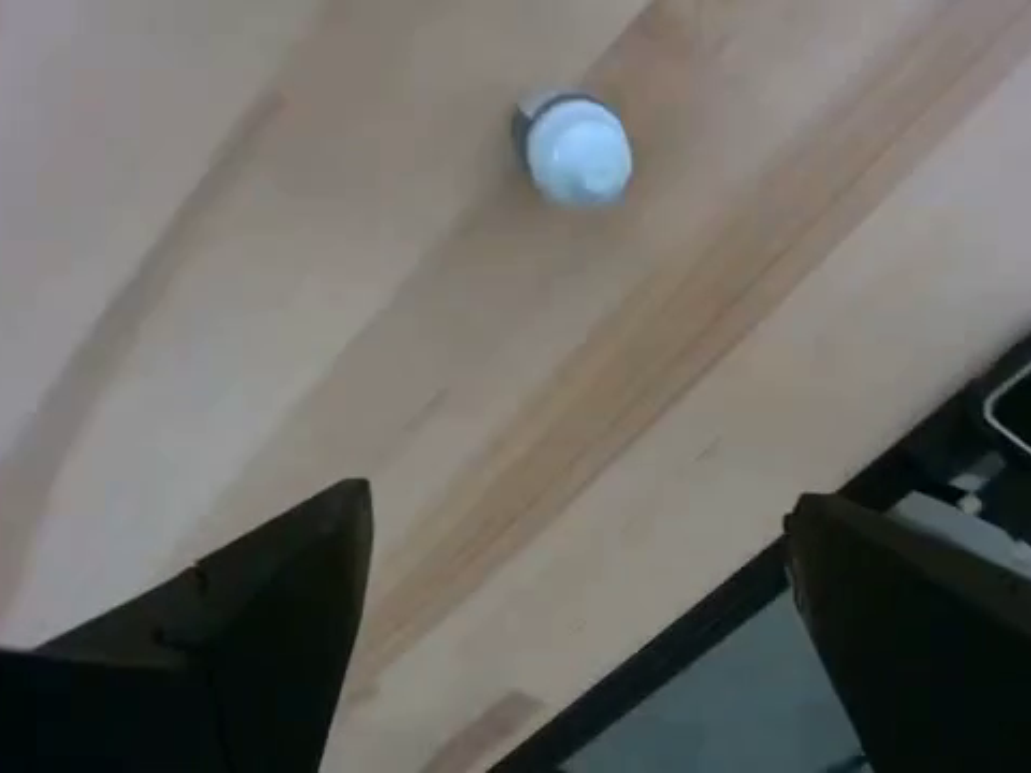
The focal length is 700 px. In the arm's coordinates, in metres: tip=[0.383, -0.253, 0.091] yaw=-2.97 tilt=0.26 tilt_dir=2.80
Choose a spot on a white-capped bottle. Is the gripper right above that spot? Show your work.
White-capped bottle: at (578, 149)
Spot straight below the gripper: (500, 338)
Gap right in the image ≈ 0.006 m
Gap up in the image ≈ 0.050 m
Image right, in the arm's axes = (cos(yaw), sin(yaw)) = (cos(-2.97), sin(-2.97)) = (-0.985, -0.171)
Image up, in the arm's axes = (-sin(yaw), cos(yaw)) = (0.171, -0.985)
Move = gap right × image right + gap up × image up = 0.006 × (-0.985, -0.171) + 0.050 × (0.171, -0.985) = (0.003, -0.050) m
Goal = tip + move = (0.383, -0.253) + (0.003, -0.050) = (0.386, -0.303) m
Length of the move = √(0.003² + (-0.050)²) = 0.050 m
Lined up (within 0.02 m)? 0.050 ≥ 0.02, so no
